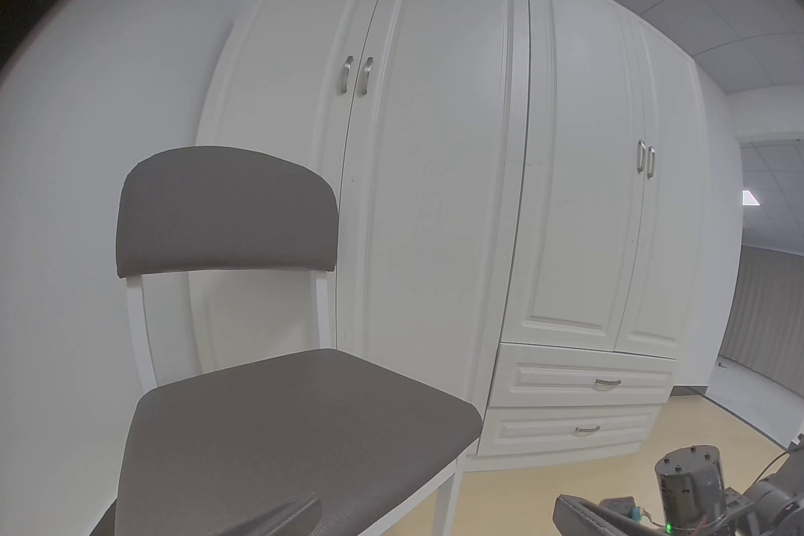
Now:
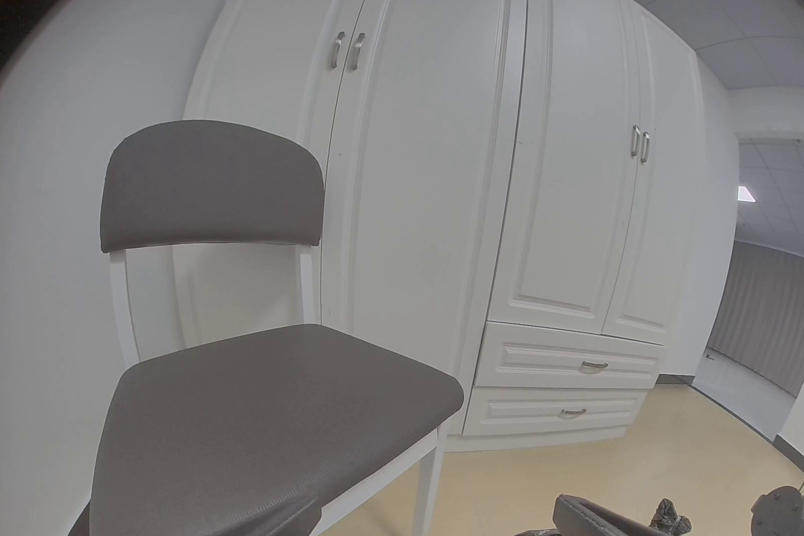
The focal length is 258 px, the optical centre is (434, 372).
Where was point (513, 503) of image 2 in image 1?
[528, 523]
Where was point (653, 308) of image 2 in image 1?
[664, 322]
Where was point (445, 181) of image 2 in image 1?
[456, 205]
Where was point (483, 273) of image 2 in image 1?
[496, 295]
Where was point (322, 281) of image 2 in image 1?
[337, 306]
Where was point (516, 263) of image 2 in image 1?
[527, 284]
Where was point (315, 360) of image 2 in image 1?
[334, 388]
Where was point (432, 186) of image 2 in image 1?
[444, 211]
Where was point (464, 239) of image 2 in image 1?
[476, 262]
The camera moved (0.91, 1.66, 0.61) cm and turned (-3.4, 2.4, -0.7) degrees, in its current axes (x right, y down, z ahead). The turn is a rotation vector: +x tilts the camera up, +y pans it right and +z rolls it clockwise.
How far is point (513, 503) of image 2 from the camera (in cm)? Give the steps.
In image 1: (528, 523)
Lens distortion: too large to triangulate
Estimated depth: about 66.0 cm
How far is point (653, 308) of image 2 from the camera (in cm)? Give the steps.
In image 1: (664, 322)
Lens distortion: too large to triangulate
Estimated depth: about 70.9 cm
